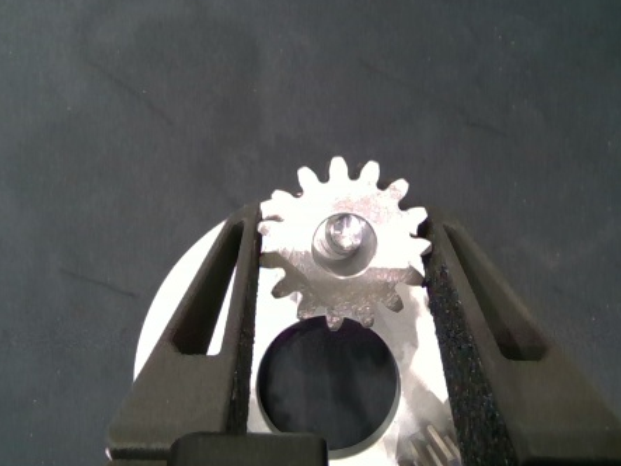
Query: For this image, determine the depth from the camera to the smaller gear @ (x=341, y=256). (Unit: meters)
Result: About 0.110 meters
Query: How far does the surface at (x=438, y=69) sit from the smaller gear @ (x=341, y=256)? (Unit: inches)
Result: About 3.9 inches
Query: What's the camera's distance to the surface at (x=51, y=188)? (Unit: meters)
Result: About 0.168 meters
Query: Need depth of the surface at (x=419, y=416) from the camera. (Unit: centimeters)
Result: About 15.5 centimeters
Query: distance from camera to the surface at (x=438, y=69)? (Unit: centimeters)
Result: About 17.1 centimeters
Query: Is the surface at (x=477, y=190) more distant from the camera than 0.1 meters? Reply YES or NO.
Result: YES
